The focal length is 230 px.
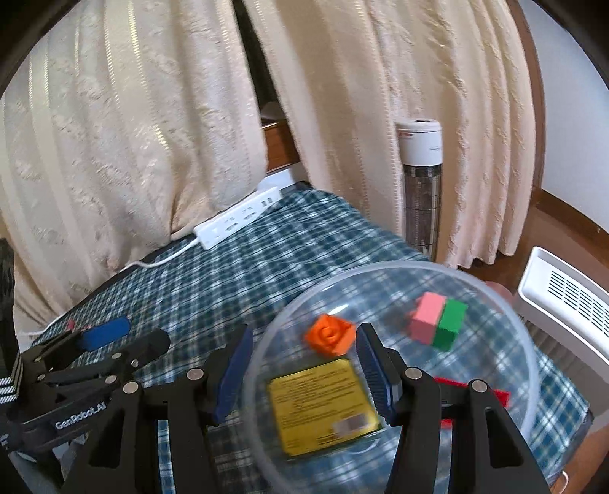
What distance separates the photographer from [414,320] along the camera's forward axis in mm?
169

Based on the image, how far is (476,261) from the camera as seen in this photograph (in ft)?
3.502

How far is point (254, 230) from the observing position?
41.0 cm

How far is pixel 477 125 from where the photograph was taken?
54.4 cm

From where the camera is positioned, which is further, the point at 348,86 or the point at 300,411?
the point at 348,86

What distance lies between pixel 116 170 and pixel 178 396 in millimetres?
437

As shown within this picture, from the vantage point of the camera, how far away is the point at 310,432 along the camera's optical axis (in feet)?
0.385

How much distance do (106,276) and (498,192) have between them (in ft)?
4.826

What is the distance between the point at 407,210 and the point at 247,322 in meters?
0.470

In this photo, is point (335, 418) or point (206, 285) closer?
point (335, 418)

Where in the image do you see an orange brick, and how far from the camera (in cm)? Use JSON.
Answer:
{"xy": [330, 338], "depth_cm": 18.8}

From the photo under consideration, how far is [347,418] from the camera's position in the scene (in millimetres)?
121

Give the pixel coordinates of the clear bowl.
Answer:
[530,360]

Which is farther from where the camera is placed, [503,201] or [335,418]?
[503,201]

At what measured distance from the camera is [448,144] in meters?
0.551

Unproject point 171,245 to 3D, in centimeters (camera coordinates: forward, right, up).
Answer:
(47.1, -30.9, 5.0)

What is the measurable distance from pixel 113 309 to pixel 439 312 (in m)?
0.543

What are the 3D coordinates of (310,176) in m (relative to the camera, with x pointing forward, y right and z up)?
(0.504, 0.009, 0.207)

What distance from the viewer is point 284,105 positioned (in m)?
0.395
